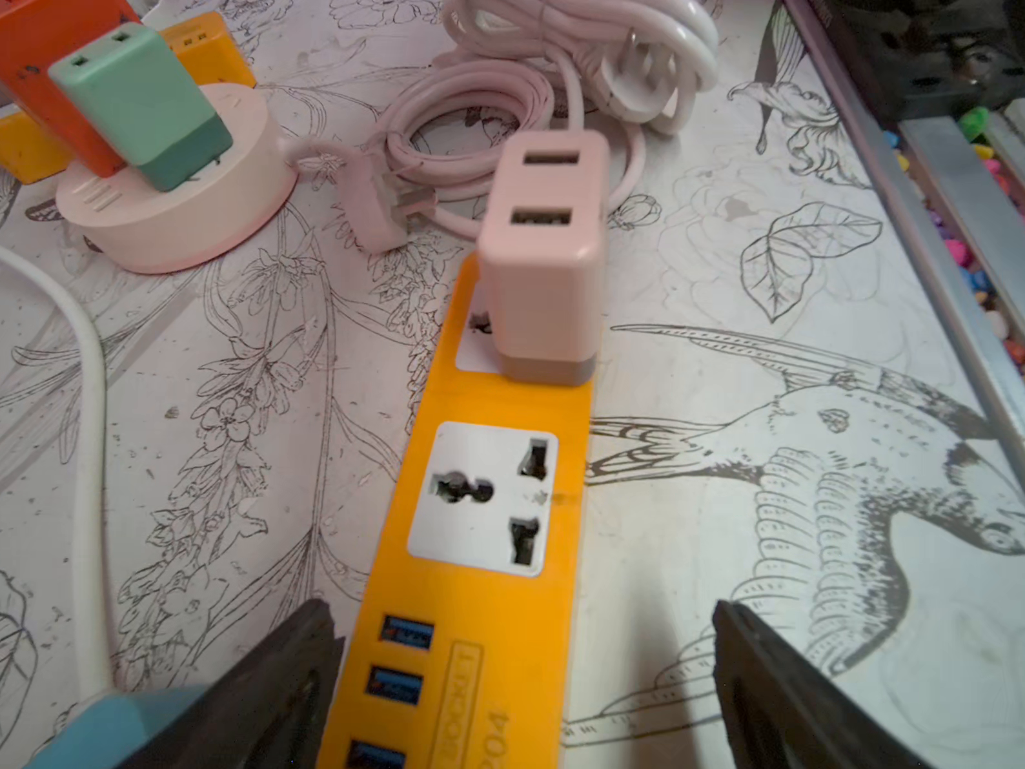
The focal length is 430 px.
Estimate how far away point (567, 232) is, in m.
0.11
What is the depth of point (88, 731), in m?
0.09
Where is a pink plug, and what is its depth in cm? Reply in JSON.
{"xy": [541, 268], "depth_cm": 10.9}
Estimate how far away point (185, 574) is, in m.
0.14
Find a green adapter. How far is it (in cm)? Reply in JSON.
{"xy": [136, 101], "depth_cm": 17.1}
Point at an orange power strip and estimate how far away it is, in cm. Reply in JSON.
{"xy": [465, 603], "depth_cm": 11.4}
